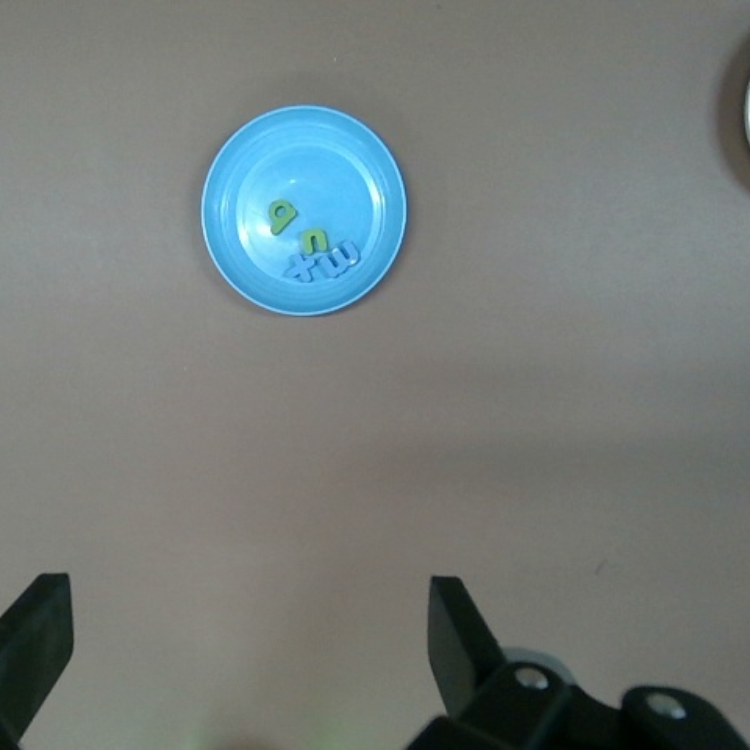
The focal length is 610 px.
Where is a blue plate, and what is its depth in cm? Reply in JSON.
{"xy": [236, 236], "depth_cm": 60.6}
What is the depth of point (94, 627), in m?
0.686
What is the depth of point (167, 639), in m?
0.685
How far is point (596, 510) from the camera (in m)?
0.648
